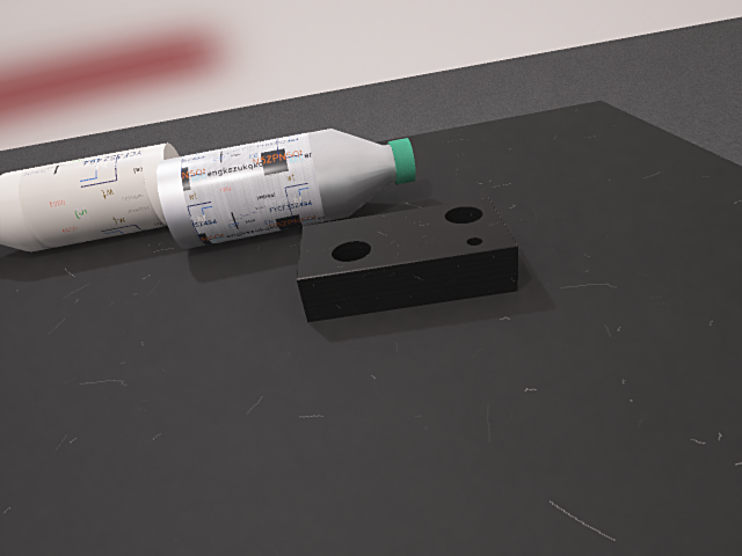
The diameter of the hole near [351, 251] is 2.1cm.
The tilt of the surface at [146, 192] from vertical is 14°.
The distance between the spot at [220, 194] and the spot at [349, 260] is 10.0cm.
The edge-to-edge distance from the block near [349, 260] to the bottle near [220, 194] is 3.3cm.
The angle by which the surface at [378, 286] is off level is 90°.
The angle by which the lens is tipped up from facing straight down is 58°.
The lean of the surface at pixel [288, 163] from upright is 44°.
